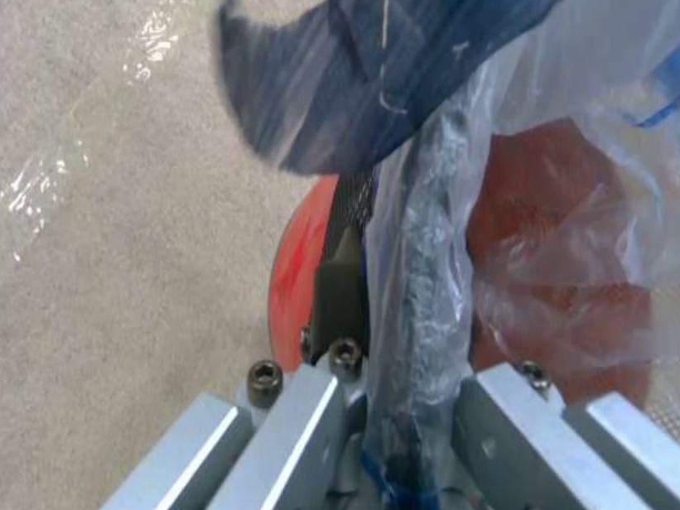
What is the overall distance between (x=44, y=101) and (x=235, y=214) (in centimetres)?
19.7

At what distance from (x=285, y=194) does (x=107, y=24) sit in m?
0.230

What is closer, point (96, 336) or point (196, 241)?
point (96, 336)

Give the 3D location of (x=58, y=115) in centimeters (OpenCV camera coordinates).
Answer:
(-27.3, -10.2, 38.1)

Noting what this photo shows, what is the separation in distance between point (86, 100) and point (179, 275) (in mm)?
161

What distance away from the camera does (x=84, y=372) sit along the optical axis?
348 mm

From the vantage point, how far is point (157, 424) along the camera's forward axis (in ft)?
1.188

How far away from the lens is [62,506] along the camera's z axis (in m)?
0.323

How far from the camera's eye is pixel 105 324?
36.2 centimetres

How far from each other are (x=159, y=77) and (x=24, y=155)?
139mm

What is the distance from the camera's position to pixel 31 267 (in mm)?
348

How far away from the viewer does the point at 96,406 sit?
34.6 centimetres

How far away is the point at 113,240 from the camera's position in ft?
1.242

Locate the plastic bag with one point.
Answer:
[562, 228]

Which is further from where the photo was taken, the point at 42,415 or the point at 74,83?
the point at 74,83

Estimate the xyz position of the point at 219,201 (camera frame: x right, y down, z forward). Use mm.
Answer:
(-128, -43, 427)

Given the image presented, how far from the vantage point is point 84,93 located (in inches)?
15.54
